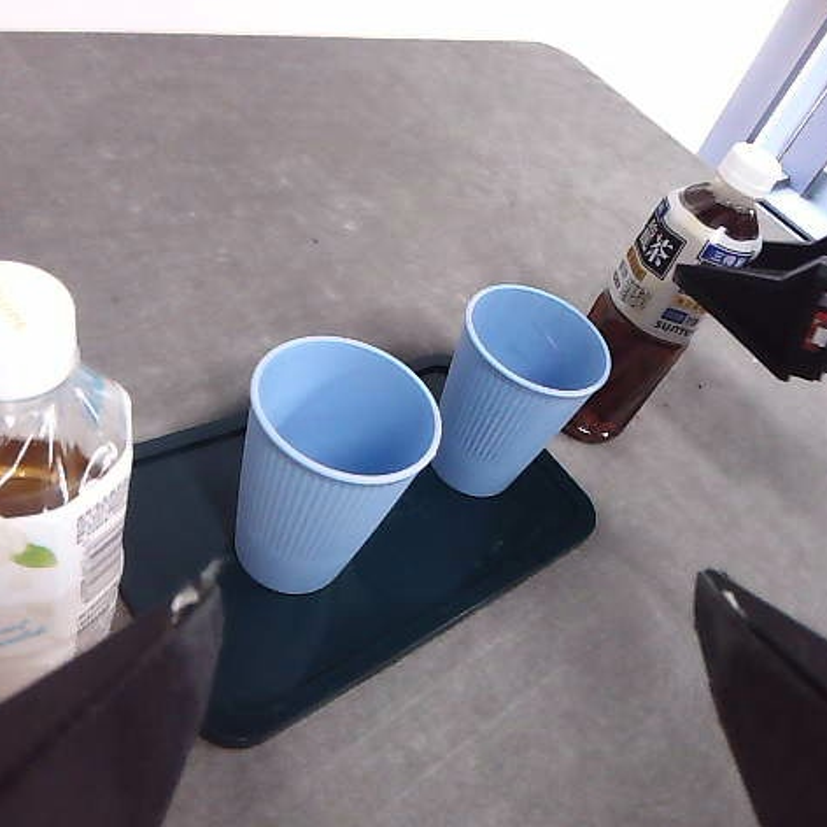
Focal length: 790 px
Prompt: For a person facing the camera, which one is on their right, the cup or the bottle at pixel x=705, y=221?
(A) the bottle
(B) the cup
Response: B

Prompt: Suppose the white cap at pixel x=0, y=318 got nudged directly toward the cup. Would it move to the left or right in the image?
(A) right
(B) left
Response: A

Prompt: Under the convention that brightness falls off with distance from the lens in a depth image, which object shows up more dimly, the white cap at pixel x=0, y=318 or the bottle at pixel x=705, y=221?
(A) the white cap
(B) the bottle
Response: B

Prompt: Scanning this photo from bottom to top, which do you reach first, the cup or the bottle at pixel x=705, y=221?
(A) the bottle
(B) the cup
Response: B

Prompt: In a left-right flipped copy of this image, is the white cap at pixel x=0, y=318 to the left or right of the gripper?
(A) right
(B) left
Response: A

Prompt: A rangefinder aimed at the cup accidentally measured the white cap at pixel x=0, y=318 instead. Is the resulting reading for the cup too low or too high?
(A) too low
(B) too high
Response: A

